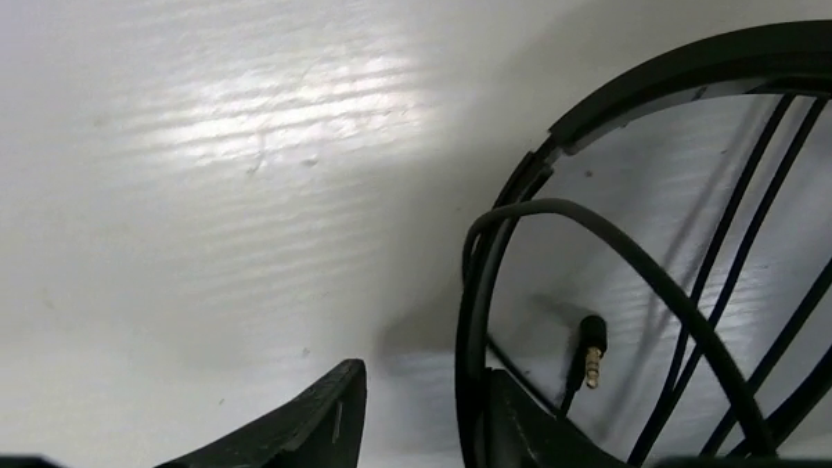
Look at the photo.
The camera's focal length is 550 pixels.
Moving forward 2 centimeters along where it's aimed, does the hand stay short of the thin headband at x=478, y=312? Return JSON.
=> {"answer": false}
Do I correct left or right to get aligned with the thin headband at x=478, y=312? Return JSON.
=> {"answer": "right"}
